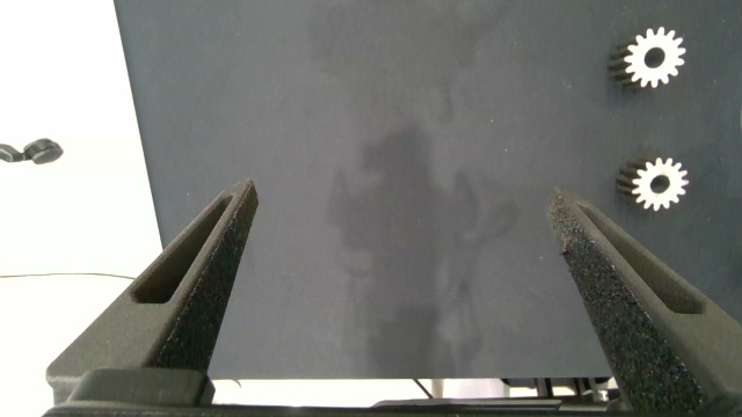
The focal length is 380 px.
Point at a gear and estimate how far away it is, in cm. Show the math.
Position in the image: (645, 61)
Opposite edges: (635, 39), (662, 81)
Apparent span = √((662 - 635)² + (81 - 39)²) = 50 px
Actual span ≈ 3.8 cm
Depth = focal length · actual span / apparent span = 380 · 3.8 / 50 = 28.9 cm
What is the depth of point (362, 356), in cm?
38.5
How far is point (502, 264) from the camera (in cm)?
35.0
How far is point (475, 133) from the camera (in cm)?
32.7
